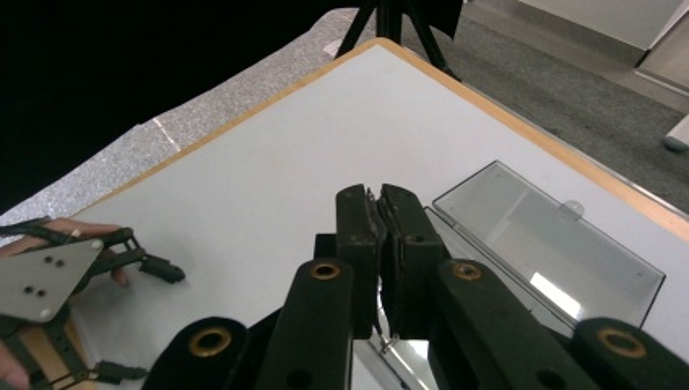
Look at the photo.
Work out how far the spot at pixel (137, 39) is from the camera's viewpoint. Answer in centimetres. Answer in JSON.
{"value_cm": 92.3}
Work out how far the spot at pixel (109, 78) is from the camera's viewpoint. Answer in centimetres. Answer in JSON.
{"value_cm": 94.4}
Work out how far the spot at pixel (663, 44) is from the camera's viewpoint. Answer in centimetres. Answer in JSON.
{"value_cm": 127.9}
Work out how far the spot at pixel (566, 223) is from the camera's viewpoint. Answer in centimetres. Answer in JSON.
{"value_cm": 35.7}
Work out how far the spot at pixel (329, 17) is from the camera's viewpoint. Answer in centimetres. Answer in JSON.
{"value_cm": 173.5}
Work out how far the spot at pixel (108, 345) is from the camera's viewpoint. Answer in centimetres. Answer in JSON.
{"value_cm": 32.5}
